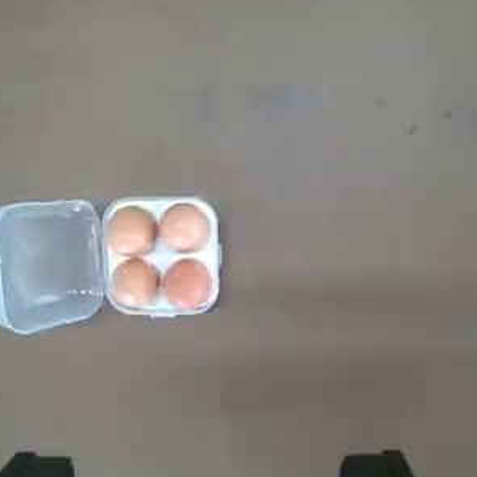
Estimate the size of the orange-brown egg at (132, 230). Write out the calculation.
Actual span: about 3.9 cm
Opposite edges: (108, 230), (154, 230)
Span in pixels = 154 - 108 = 46 px
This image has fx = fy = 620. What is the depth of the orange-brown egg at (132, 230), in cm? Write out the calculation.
Distance from the camera = focal length * actual span / span in pixels = 620 * 3.9 / 46 = 52.6 cm
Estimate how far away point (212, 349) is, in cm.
58.7
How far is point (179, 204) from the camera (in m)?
0.535
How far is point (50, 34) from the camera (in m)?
0.555
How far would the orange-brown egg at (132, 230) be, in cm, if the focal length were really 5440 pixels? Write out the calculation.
Distance from the camera = focal length * actual span / span in pixels = 5440 * 3.9 / 46 = 461.2 cm
